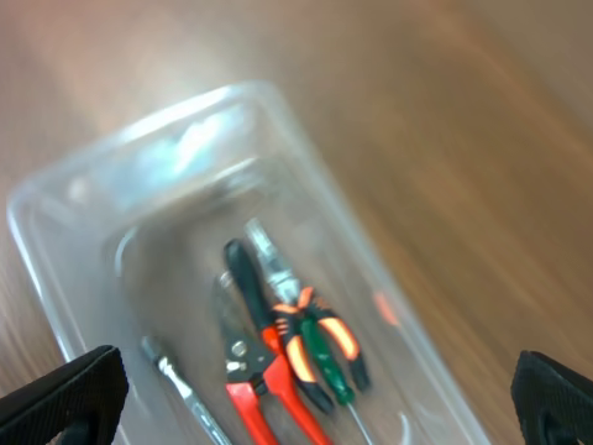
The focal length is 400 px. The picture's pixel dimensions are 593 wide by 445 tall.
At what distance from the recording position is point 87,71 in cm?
38.9

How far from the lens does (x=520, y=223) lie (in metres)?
0.37

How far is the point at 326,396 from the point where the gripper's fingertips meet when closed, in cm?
24.1

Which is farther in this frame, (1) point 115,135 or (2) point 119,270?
(1) point 115,135

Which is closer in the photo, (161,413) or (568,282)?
(161,413)

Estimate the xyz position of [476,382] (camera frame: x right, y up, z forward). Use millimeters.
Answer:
(153, -136, 332)

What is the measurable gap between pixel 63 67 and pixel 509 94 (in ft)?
1.47

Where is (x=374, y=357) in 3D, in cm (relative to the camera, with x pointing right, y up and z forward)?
(6.6, -11.3, 33.3)

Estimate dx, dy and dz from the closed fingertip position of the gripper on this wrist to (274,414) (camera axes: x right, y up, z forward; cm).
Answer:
(-2.2, -11.7, 22.2)

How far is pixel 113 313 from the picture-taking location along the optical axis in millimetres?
331

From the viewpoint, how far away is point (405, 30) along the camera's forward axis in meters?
0.43

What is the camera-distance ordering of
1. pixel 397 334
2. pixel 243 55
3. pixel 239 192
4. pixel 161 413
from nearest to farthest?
1. pixel 161 413
2. pixel 397 334
3. pixel 239 192
4. pixel 243 55

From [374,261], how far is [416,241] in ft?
0.15

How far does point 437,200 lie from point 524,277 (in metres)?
0.11

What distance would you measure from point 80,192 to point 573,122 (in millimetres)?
490

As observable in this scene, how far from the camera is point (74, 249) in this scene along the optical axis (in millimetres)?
343

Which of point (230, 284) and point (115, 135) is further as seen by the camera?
point (115, 135)

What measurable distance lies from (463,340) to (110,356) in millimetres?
321

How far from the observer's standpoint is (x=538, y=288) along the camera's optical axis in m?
0.36

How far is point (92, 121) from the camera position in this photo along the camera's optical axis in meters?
0.38

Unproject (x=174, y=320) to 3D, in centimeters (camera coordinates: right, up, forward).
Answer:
(-9.9, -8.0, 33.3)

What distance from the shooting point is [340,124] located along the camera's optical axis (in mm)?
391

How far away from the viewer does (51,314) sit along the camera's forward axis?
0.33 m

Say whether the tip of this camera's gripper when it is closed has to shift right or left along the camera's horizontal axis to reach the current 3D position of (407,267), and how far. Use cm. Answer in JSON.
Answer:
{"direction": "right", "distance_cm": 9.5}

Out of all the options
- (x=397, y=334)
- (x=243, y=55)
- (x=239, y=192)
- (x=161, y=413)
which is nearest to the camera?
(x=161, y=413)

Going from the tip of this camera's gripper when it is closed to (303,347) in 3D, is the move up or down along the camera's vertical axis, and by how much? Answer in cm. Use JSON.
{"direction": "down", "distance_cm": 6.5}

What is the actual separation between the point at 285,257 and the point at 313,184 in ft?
0.24
